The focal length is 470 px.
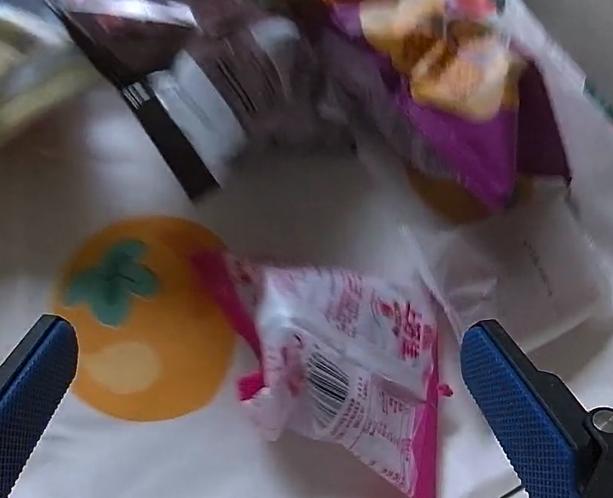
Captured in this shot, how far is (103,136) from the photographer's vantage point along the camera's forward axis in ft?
0.93

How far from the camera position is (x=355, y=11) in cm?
24.6

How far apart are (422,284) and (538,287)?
0.07m

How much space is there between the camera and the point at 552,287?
0.810 feet

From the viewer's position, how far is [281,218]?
28.1 centimetres

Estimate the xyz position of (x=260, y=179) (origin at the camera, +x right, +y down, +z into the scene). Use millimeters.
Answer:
(-29, -44, 290)

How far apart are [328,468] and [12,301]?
197 mm

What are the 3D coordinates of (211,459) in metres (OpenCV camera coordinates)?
(-0.046, 0.108, 0.217)

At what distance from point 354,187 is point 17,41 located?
21.2cm

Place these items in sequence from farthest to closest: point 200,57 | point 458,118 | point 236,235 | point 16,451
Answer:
point 236,235, point 458,118, point 200,57, point 16,451

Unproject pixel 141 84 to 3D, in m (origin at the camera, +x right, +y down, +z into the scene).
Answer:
(-0.071, -0.070, 0.183)

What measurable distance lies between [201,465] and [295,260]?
0.13 m

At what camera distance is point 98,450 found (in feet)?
0.68

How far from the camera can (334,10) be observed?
0.24 meters

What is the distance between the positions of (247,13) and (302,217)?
0.13 m

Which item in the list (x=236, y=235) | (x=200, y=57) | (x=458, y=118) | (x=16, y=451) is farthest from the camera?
(x=236, y=235)

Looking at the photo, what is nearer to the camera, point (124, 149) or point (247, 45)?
point (247, 45)

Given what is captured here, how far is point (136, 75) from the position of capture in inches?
7.19

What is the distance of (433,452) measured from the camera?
8.52 inches

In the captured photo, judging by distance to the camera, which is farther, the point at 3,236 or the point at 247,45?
the point at 3,236

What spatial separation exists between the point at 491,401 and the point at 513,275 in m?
0.17

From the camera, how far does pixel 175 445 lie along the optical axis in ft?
0.71
